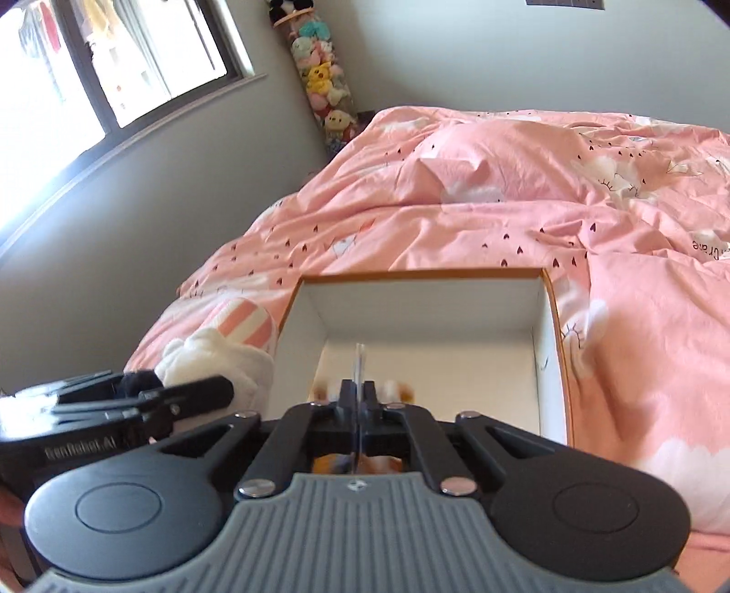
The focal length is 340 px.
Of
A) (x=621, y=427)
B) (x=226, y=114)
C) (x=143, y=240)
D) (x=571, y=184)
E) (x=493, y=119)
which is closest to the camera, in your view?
(x=621, y=427)

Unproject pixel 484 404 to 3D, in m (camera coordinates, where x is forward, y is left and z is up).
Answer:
(0.373, -0.148, -0.116)

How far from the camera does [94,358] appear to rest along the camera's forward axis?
1.074 metres

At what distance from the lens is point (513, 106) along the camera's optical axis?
155.8 centimetres

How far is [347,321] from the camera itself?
0.474 metres

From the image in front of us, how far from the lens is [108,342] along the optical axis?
44.64 inches

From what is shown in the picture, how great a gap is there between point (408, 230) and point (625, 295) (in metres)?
0.382

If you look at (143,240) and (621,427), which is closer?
(621,427)

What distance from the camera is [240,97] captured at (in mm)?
1488

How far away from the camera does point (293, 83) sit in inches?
69.62

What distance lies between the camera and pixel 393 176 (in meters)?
0.708

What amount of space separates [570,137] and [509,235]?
378 mm

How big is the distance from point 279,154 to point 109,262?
1.140m

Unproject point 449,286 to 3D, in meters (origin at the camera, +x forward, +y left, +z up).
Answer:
(0.387, -0.104, 0.023)

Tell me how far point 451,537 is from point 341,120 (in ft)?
7.365

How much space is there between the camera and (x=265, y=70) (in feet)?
5.172

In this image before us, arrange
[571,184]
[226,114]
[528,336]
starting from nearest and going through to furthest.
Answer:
1. [528,336]
2. [571,184]
3. [226,114]

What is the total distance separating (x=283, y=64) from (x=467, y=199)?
69.08 inches

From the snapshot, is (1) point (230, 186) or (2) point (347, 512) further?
(1) point (230, 186)

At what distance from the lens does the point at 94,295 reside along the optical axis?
105.6 cm

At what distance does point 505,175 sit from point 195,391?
0.640 metres

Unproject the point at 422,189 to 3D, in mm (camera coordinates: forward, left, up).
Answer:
(681, -132, 246)
